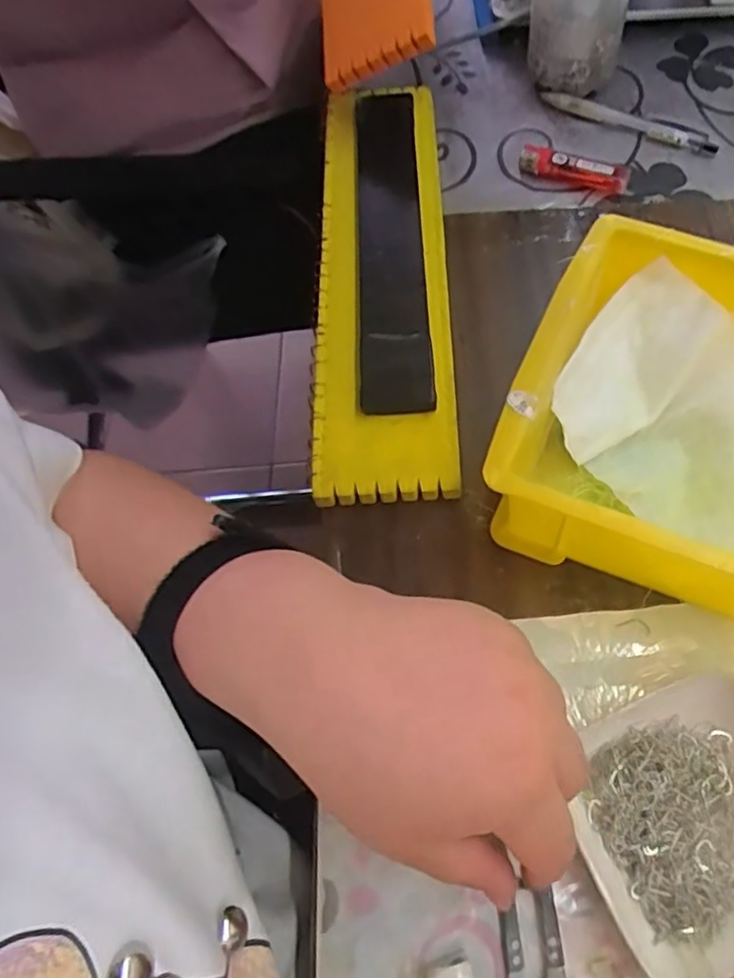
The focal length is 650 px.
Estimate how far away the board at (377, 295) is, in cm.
41.7
